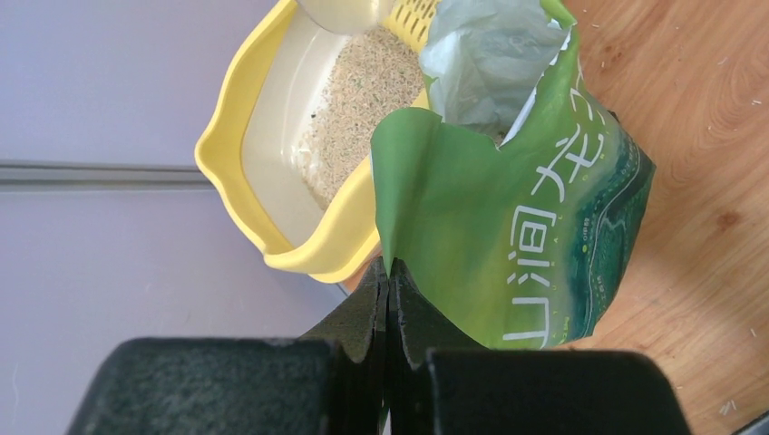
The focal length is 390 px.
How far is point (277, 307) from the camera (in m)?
0.559
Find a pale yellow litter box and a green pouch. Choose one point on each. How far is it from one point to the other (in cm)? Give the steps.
Pale yellow litter box: at (313, 242), depth ~ 39.5 cm
Green pouch: at (508, 221), depth ~ 18.3 cm
Offset in the image plane ~ 13.5 cm
Depth offset = 39.5 - 18.3 = 21.2 cm
Total distance = sqrt(offset in the image plane**2 + depth offset**2) = sqrt(13.5**2 + 21.2**2) = 25.1 cm
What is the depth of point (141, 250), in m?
0.521
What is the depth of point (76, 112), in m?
0.514
